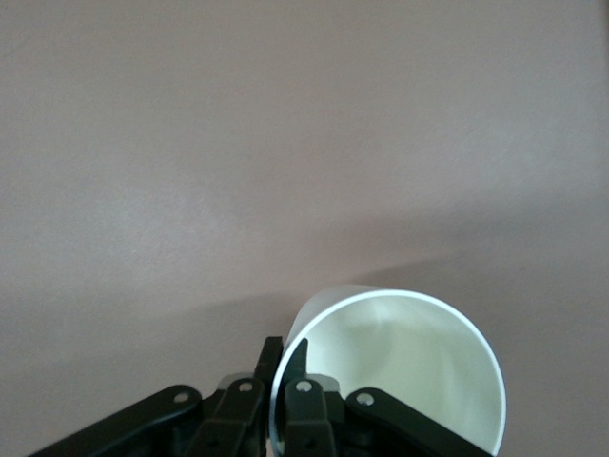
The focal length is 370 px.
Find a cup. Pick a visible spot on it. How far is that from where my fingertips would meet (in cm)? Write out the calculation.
Where the fingertips would meet: pixel (284, 372), depth ≈ 16.4 cm
Cup: pixel (402, 343), depth ≈ 19.5 cm
Ahead = object depth − fingertip depth = 19.5 − 16.4 = 3.1 cm
Right of the fingertips ≈ 6.1 cm
Down from the fingertips ≈ -0.4 cm
Total distance = √(ahead² + right² + down²) = √(3.1² + 6.1² + (-0.4)²) = 6.9 cm
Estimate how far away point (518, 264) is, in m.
0.273
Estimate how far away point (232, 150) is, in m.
0.267
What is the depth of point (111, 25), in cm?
26.4
